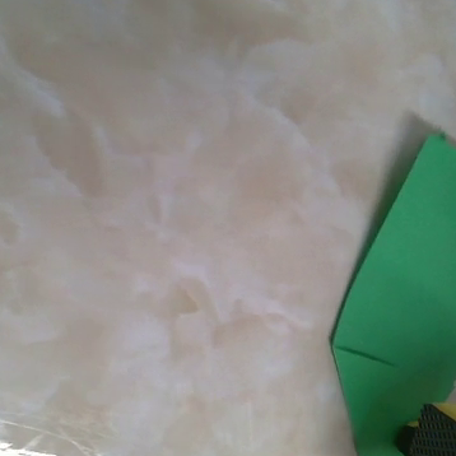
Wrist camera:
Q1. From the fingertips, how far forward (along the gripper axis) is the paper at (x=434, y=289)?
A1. 0.136m.

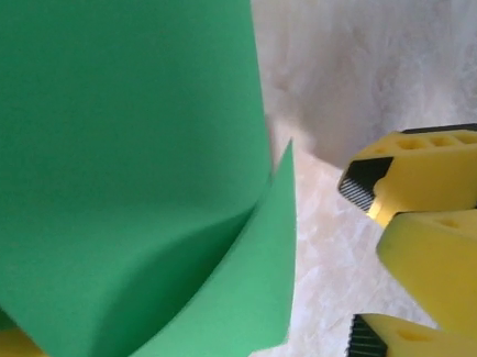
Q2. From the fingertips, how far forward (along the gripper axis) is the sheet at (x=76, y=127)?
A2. 0.012m.

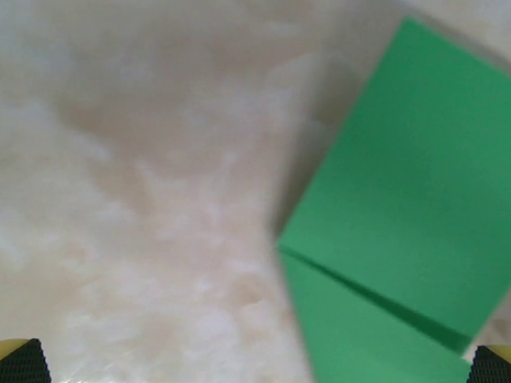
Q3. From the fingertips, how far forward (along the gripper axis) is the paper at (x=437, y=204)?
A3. 0.079m.

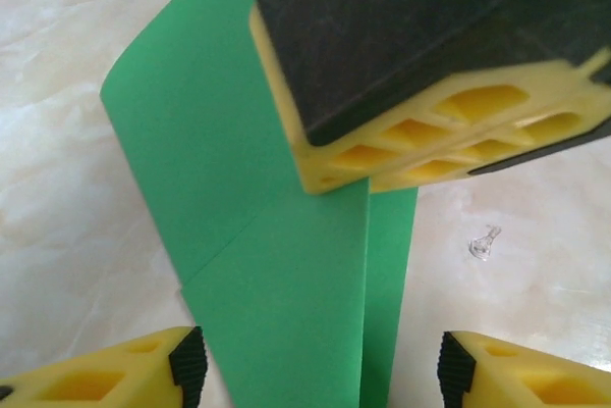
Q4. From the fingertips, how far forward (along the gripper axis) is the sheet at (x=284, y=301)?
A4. 0.014m.

